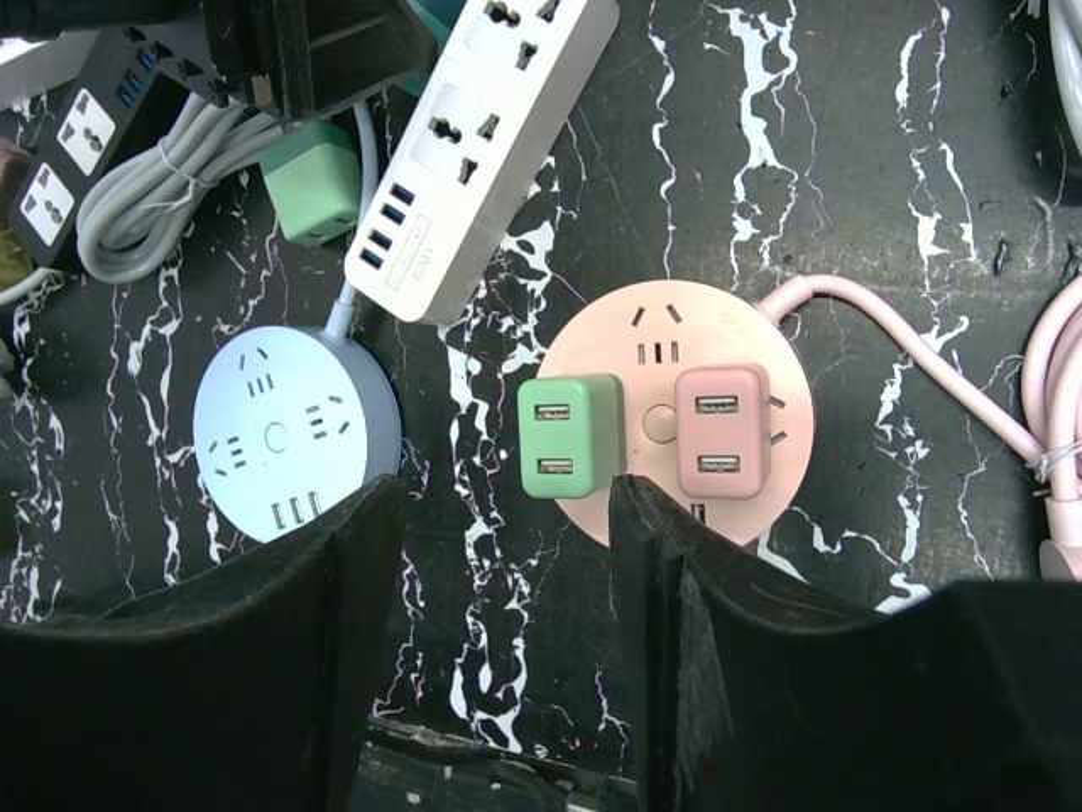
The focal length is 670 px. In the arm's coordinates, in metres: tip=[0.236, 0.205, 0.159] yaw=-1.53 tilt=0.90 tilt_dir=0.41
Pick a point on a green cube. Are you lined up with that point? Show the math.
Green cube: at (570, 437)
Where the gripper would land if lowered vertically: (616, 448)
Offset right in the image: about -0.011 m
Offset up in the image: about 0.004 m
Image right, in the arm's axes = (cos(yaw), sin(yaw)) = (cos(-1.53), sin(-1.53)) = (0.041, -0.999)
Image up, in the arm's axes = (-sin(yaw), cos(yaw)) = (0.999, 0.041)
Move = offset right * image right + offset up * image up = -0.011 * (0.041, -0.999) + 0.004 * (0.999, 0.041) = (0.004, 0.011) m
New position = tip + move = (0.236, 0.205) + (0.004, 0.011) = (0.240, 0.216) m
Distance to move = sqrt(0.004^2 + 0.011^2) = 0.012 m
Lined up (within 0.02 m)? 0.012 < 0.02, so yes
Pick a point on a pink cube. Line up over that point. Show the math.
Pink cube: at (731, 428)
Where the gripper would land if lowered vertically: (616, 448)
Offset right in the image: about 0.040 m
Offset up in the image: about 0.008 m
Image right, in the arm's axes = (cos(yaw), sin(yaw)) = (cos(-1.53), sin(-1.53)) = (0.041, -0.999)
Image up, in the arm's axes = (-sin(yaw), cos(yaw)) = (0.999, 0.041)
Move = offset right * image right + offset up * image up = 0.040 * (0.041, -0.999) + 0.008 * (0.999, 0.041) = (0.010, -0.040) m
New position = tip + move = (0.236, 0.205) + (0.010, -0.040) = (0.246, 0.165) m
Distance to move = sqrt(0.010^2 + (-0.040)^2) = 0.041 m
Lined up to begin with (within 0.02 m)? 0.041 >= 0.02, so no
